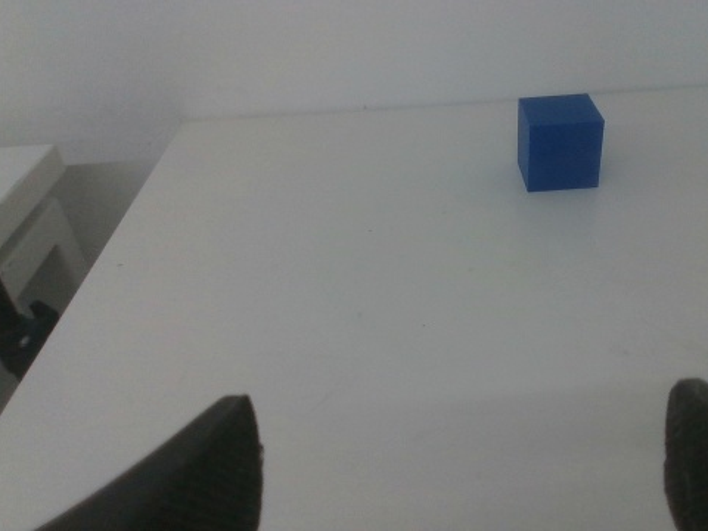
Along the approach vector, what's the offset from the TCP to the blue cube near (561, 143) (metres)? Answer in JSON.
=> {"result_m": 0.343}
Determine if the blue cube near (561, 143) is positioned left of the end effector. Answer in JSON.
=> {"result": false}
